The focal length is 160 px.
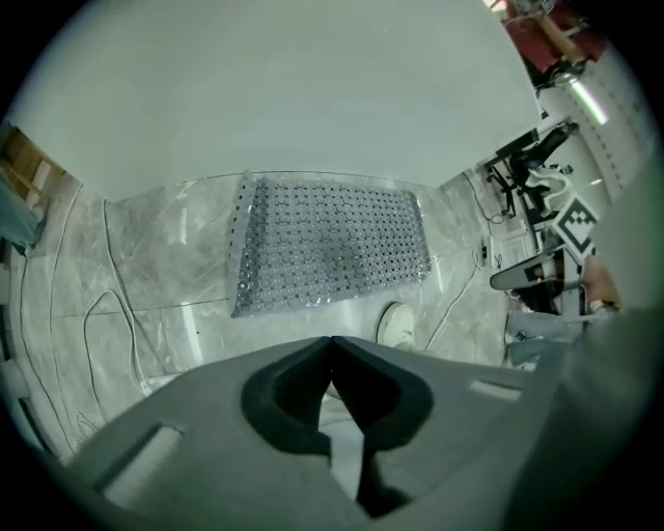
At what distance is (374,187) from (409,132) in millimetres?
215

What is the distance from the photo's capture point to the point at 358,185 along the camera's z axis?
49.0 cm

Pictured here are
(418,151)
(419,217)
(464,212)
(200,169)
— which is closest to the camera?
(200,169)

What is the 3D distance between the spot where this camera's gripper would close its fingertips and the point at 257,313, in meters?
0.296

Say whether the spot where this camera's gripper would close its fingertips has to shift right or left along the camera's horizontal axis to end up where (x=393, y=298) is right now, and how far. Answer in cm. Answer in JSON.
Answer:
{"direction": "right", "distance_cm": 19.1}

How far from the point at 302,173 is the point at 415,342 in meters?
0.674

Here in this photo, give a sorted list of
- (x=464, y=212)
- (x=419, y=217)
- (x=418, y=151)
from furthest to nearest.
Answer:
1. (x=464, y=212)
2. (x=419, y=217)
3. (x=418, y=151)

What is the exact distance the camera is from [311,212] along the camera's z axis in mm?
420

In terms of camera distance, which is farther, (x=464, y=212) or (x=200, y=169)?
(x=464, y=212)

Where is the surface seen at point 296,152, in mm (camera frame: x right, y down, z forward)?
(-92, -294, 360)

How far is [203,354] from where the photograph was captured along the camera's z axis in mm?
282

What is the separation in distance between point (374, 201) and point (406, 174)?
0.681ft

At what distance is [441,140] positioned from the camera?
0.343 meters

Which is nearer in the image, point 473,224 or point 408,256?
point 408,256

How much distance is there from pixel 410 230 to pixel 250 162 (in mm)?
556

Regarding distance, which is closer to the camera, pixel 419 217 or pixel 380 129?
pixel 380 129

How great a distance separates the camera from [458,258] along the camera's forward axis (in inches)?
24.55

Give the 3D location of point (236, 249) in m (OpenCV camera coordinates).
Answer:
(-0.197, -0.030, 0.296)

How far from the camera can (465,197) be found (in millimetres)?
772

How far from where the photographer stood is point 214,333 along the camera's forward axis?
30.1 centimetres

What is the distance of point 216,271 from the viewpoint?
327 millimetres

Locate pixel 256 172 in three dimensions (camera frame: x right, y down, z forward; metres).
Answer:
(-0.214, -0.265, 0.392)

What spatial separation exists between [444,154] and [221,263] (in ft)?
2.503

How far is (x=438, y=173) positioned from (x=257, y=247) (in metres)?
0.733

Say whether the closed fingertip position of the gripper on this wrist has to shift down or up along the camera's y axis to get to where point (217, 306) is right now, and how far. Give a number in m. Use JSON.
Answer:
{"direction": "down", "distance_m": 0.047}

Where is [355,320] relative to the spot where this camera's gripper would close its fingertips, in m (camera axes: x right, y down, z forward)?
(0.060, 0.106, 0.308)

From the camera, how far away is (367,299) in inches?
17.33
